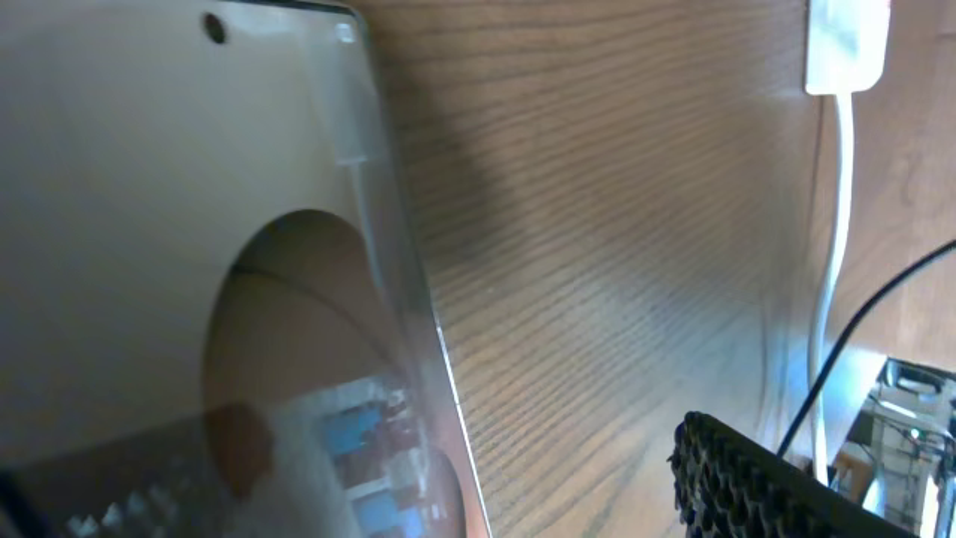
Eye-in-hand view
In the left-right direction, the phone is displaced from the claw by 4.6 cm to the left.
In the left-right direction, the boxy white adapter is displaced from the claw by 19.5 cm to the right.
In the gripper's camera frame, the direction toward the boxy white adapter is up.
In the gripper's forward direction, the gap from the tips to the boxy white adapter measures 21.6 cm.
